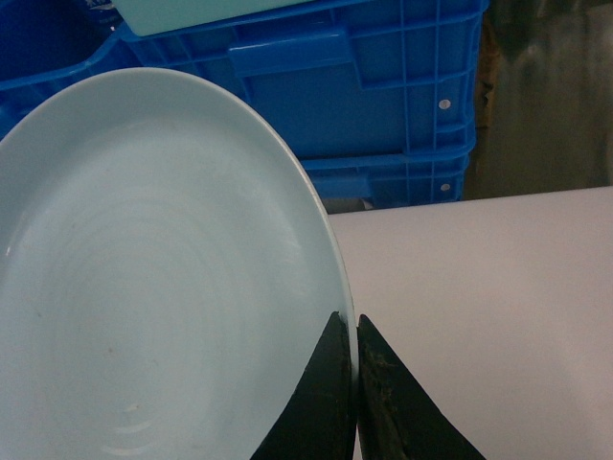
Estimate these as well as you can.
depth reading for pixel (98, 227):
14.4 centimetres
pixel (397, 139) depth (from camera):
38.9 centimetres
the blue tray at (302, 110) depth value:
37.2 centimetres
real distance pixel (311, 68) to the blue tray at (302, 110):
4.6 centimetres
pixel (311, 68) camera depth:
33.4 centimetres
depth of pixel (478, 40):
31.9 centimetres
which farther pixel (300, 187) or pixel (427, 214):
pixel (427, 214)
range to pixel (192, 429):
11.8 centimetres
